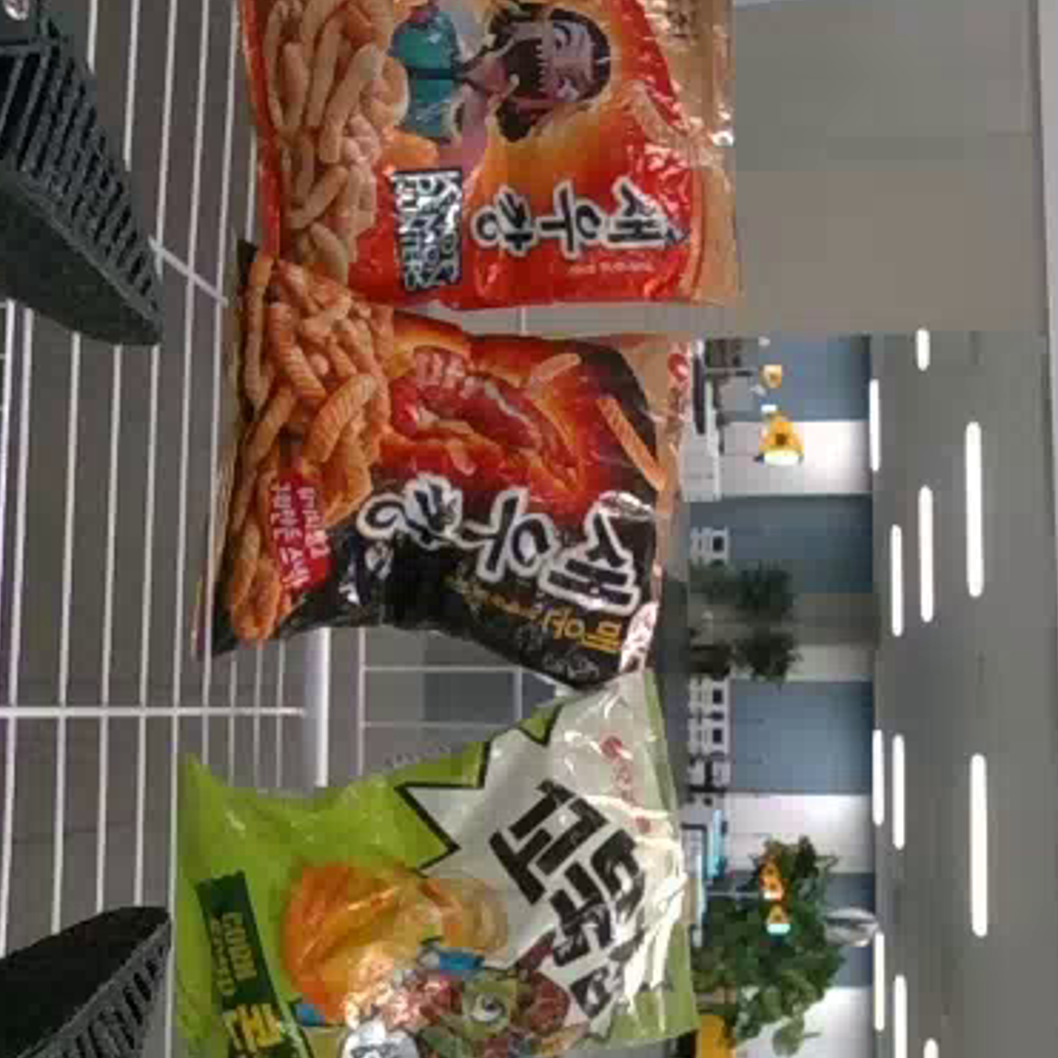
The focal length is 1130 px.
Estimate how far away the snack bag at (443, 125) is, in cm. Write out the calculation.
Actual size ≈ 20.0 cm
Opposite edges: (260, 125), (728, 125)
Apparent size = 728 - 260 = 468 px
Distance from the camera = focal length × actual size / apparent size = 1130 × 20.0 / 468 = 48.3 cm
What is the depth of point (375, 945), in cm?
41.8
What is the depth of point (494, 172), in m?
0.492
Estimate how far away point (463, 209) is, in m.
0.491
